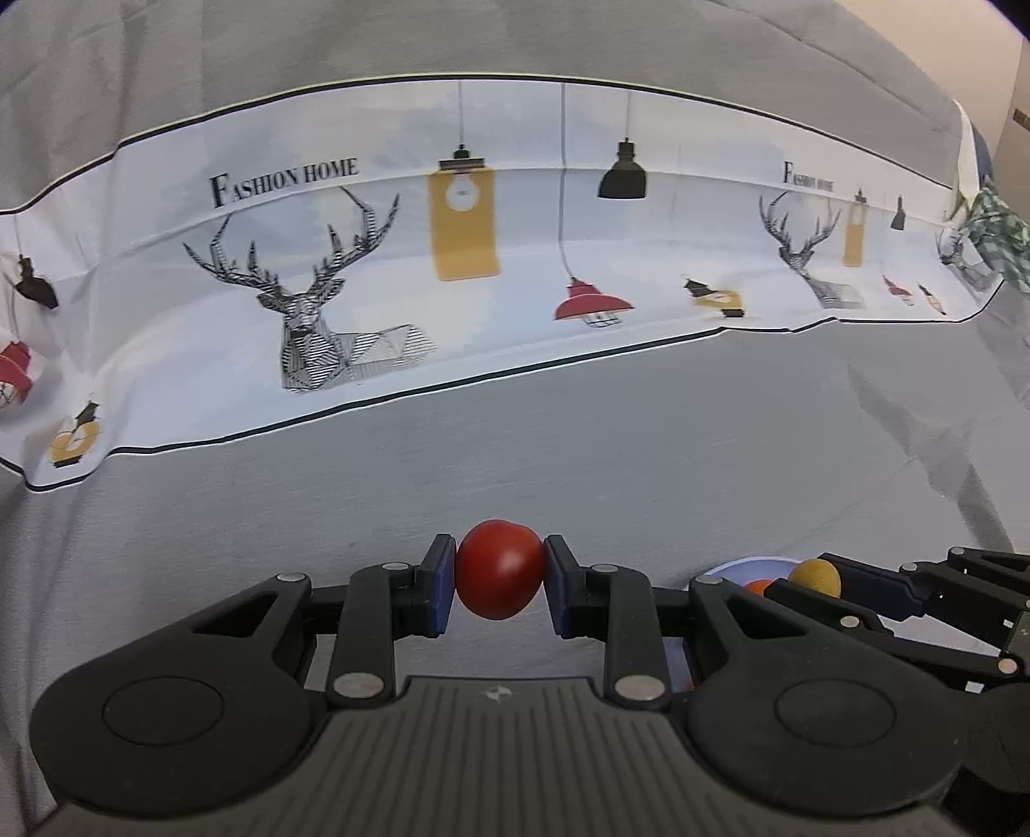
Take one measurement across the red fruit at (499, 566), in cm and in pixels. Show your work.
Real size ≈ 3.1 cm
Opposite edges: (485, 618), (512, 523)
Apparent size = √((512 - 485)² + (618 - 523)²) = 99 px
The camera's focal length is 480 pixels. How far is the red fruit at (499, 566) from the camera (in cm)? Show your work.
Distance from the camera = focal length · real size / apparent size = 480 · 3.1 / 99 = 15.0 cm
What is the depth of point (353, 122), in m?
0.324
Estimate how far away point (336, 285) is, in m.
0.401
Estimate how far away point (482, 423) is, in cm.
33.7
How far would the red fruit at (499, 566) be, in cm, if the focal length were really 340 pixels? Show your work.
Distance from the camera = focal length · real size / apparent size = 340 · 3.1 / 99 = 10.6 cm
